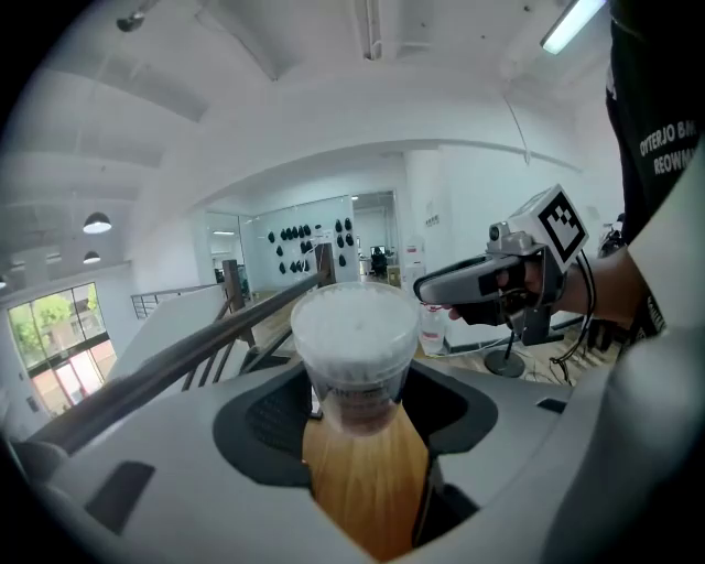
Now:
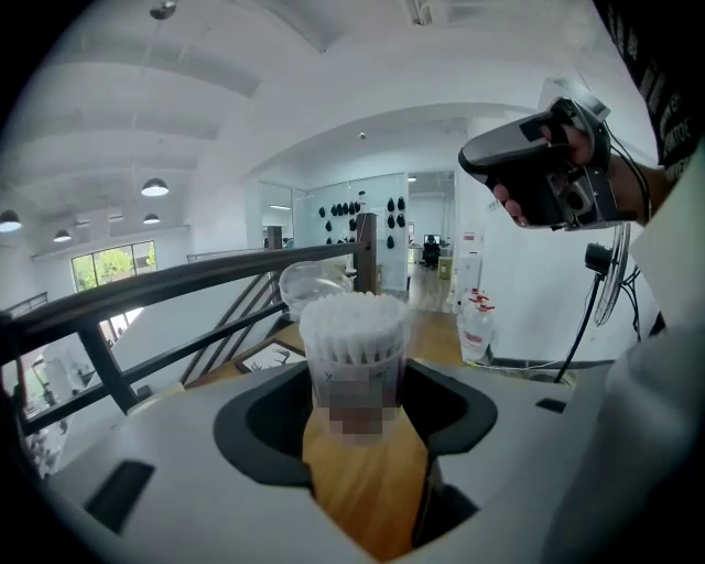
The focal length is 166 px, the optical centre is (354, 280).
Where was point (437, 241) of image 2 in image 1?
[383, 252]
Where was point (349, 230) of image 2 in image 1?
[301, 253]
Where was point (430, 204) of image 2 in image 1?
[372, 218]
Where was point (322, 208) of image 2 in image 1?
[271, 234]
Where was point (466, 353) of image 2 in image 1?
[427, 348]
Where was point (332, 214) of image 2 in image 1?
[281, 238]
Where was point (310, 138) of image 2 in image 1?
[262, 171]
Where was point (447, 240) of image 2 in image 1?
[392, 249]
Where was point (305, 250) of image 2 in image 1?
[282, 294]
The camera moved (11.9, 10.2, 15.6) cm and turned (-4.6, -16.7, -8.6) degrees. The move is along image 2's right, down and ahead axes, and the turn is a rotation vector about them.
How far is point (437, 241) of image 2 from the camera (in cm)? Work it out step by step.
Same point in image 1: (383, 252)
Lens distortion: small
Without the rotation = (383, 252) rotated by (4.6, 16.7, 8.6) degrees = (444, 243)
Disparity in x = 444 - 437 = 7 px, too small to triangulate
Depth ≈ 545.6 cm
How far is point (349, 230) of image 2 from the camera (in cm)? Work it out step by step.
Same point in image 1: (301, 253)
Lens distortion: small
Without the rotation = (301, 253) rotated by (4.6, 16.7, 8.6) degrees = (356, 237)
Disparity in x = 356 - 349 = 7 px, too small to triangulate
Depth ≈ 353.6 cm
